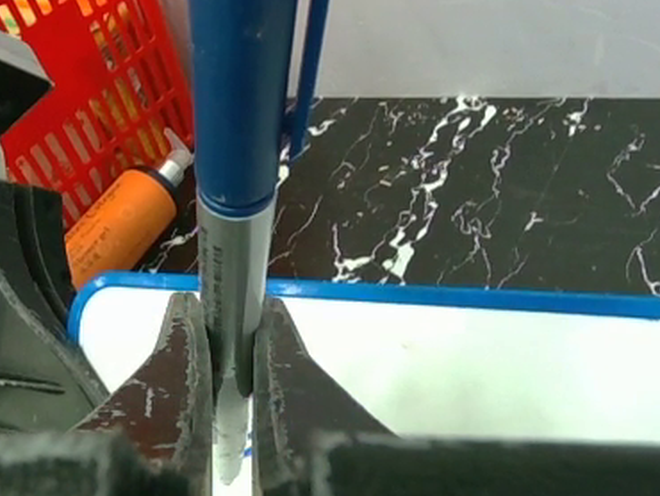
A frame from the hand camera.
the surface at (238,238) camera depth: 9.7 cm.
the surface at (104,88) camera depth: 54.6 cm.
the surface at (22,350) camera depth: 24.6 cm.
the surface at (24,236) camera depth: 27.1 cm.
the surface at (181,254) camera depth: 54.2 cm.
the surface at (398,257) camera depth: 46.3 cm.
